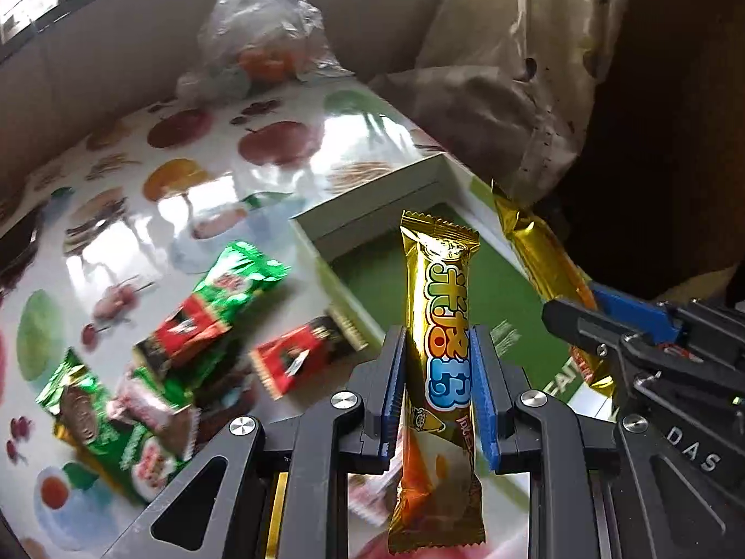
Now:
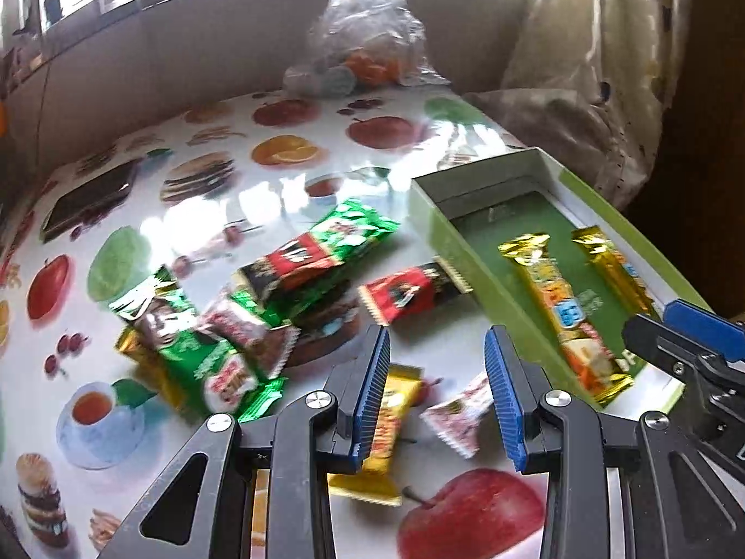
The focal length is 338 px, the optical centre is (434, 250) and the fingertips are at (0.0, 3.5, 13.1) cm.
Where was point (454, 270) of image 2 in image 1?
[347, 322]
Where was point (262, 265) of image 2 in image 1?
[153, 343]
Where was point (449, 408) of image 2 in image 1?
[354, 480]
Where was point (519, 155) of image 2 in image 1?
[421, 166]
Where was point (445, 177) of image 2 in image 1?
[328, 210]
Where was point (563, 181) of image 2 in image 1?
[473, 191]
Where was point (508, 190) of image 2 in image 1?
[411, 206]
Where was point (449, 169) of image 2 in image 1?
[335, 197]
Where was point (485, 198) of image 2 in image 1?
[383, 220]
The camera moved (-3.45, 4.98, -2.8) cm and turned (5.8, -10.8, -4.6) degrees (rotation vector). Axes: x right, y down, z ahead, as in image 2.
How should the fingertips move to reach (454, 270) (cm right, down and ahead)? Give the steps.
Match in image 1: (347, 322)
Lens distortion: small
Without the rotation = (347, 322) rotated by (-5.8, 10.8, 4.6) degrees = (404, 351)
Disparity in y = 351 - 270 = 81 px
Pixels from centre = 351 - 250 = 101 px
Depth = (focal length · move down - pixels from centre · move ahead) / disparity = (338 · 4.98 - 101 · (-2.8)) / 81 = (1683.24 - (-282.8)) / 81 = 1966.04 / 81 = 24.3 cm
Right of the camera = (x - centre x) · depth / focal length = (454 - 434) · 24.3 / 338 = 1.4 cm
Down from the camera = (y - centre y) · depth / focal length = (270 - 250) · 24.3 / 338 = 1.4 cm
From the fingertips = (right, down, depth) - fingertips = (1.4, 1.4, 24.3) - (0.0, 3.5, 13.1) = (1.4, -2.1, 11.2) cm
Would the fingertips close on that exact spot? no
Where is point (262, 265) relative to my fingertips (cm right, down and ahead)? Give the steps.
Match in image 1: (153, 343)
Lens distortion: too large to triangulate
Depth ≈ 19.9 cm
Right of the camera ≈ -11.2 cm
Down from the camera ≈ 1.0 cm
From the fingertips = (right, down, depth) - fingertips = (-11.2, 1.0, 19.9) - (0.0, 3.5, 13.1) = (-11.2, -2.5, 6.8) cm
Would the fingertips close on that exact spot? no
